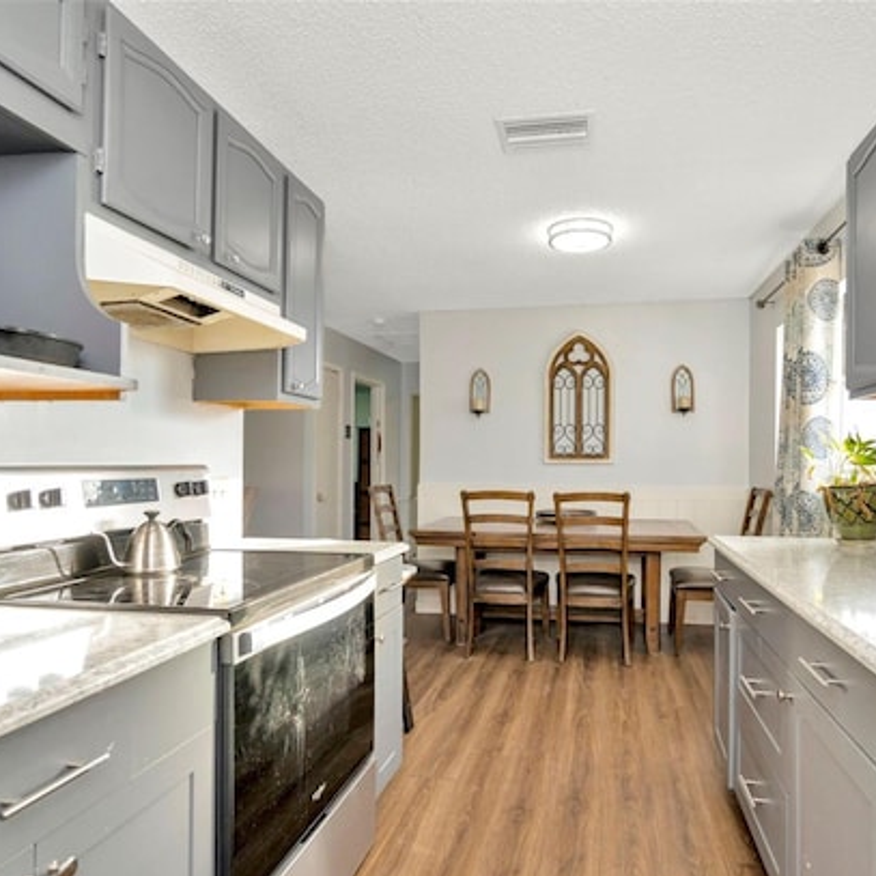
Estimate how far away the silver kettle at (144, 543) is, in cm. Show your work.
Endpoints: (110, 562), (174, 533)
Physical size: about 18.2 cm
Size in pixels = sqrt((174 - 110)^2 + (562 - 533)^2) = 70 px
Focal length: about 620 px
Depth = focal length * physical size / size in pixels = 620 * 18.2 / 70 = 161.2 cm
